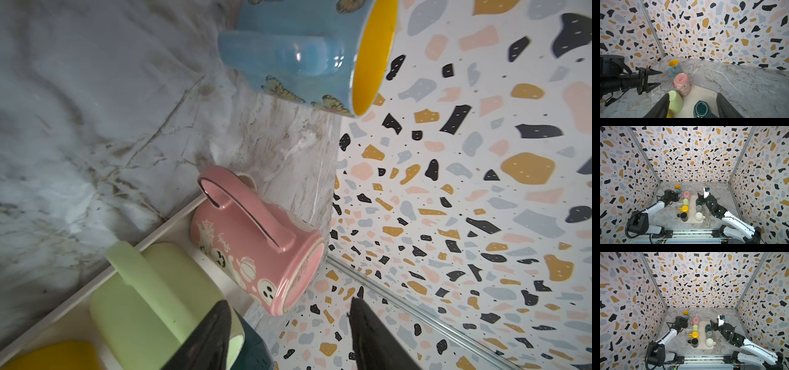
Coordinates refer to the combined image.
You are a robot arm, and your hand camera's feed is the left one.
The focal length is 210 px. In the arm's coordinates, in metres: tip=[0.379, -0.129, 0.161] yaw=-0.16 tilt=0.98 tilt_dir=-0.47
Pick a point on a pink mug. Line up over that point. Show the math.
Pink mug: pixel (249, 243)
Spot straight below the gripper: (127, 186)
Error right in the picture ≈ 0.040 m
Error up in the picture ≈ -0.050 m
Picture right, in the arm's axes = (cos(yaw), sin(yaw)) = (cos(-0.16), sin(-0.16)) = (0.987, -0.159)
Picture up, in the arm's axes = (-sin(yaw), cos(yaw)) = (0.159, 0.987)
Move = error right × picture right + error up × picture up = 0.040 × (0.987, -0.159) + (-0.050) × (0.159, 0.987) = (0.032, -0.056) m
Target = tip + move = (0.379, -0.129) + (0.032, -0.056) = (0.411, -0.185) m
Length of the move = √(0.032² + (-0.056)²) = 0.064 m
Lined up already (within 0.02 m)? 0.064 ≥ 0.02, so no
